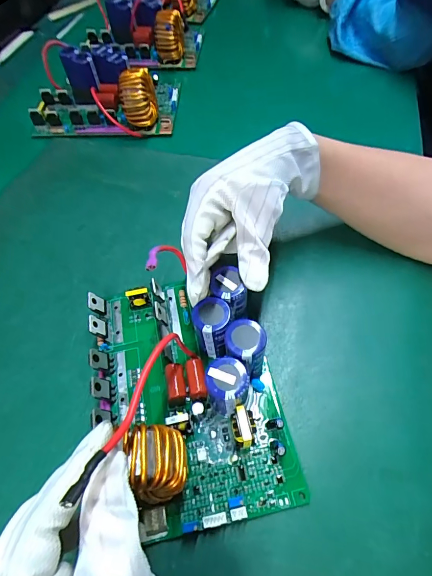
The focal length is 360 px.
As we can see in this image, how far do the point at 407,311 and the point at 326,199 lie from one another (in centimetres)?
12.4

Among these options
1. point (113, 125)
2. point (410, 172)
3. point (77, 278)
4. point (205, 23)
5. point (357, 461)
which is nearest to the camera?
point (357, 461)

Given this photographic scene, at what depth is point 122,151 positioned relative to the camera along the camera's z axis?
46.3 cm

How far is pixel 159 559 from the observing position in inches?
9.08

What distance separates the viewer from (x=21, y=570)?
0.15m

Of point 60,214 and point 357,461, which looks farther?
point 60,214

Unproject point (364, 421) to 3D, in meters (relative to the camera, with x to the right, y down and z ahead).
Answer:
(0.113, 0.101, 0.270)

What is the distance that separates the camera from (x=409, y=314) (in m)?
0.32

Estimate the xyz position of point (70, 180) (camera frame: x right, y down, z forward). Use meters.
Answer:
(-0.177, -0.130, 0.432)

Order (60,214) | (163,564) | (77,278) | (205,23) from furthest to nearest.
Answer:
(205,23)
(60,214)
(77,278)
(163,564)

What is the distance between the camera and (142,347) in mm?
308

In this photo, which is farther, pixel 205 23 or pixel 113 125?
pixel 205 23

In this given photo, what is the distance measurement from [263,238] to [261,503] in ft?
0.62

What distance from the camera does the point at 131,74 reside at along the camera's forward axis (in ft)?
1.42

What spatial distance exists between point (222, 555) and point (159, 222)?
306mm

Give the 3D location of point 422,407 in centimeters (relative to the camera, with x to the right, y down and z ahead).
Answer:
(15.9, 9.2, 27.4)

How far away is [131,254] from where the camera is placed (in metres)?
0.37

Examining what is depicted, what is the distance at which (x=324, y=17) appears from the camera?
632mm

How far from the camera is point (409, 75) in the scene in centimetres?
54.2

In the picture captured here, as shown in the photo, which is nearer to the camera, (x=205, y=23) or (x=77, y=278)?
(x=77, y=278)

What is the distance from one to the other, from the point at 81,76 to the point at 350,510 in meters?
0.58

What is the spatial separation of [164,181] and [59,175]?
13.1cm

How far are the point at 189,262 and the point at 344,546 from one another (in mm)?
216
